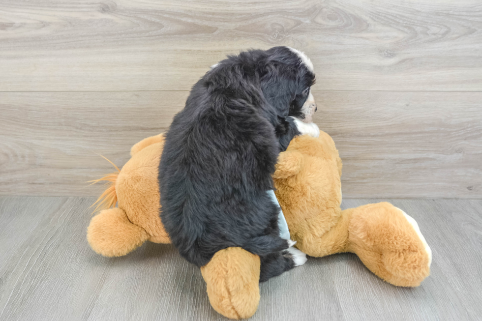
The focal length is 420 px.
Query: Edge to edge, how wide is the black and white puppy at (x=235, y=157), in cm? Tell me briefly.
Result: Best guess: 14.5 cm.
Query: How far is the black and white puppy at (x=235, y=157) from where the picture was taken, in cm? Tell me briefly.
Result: Looks like 53.4 cm.
